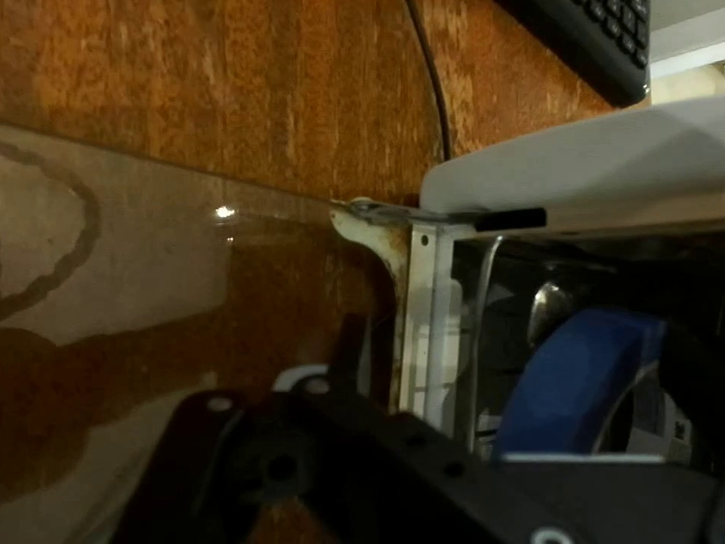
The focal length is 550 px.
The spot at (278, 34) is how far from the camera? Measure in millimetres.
220 millimetres
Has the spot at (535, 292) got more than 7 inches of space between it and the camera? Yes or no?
yes
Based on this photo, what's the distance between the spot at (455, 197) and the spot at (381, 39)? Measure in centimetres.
9.2 centimetres
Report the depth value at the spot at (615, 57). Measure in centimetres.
33.9 centimetres
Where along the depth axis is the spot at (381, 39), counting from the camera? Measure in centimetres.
25.1 centimetres
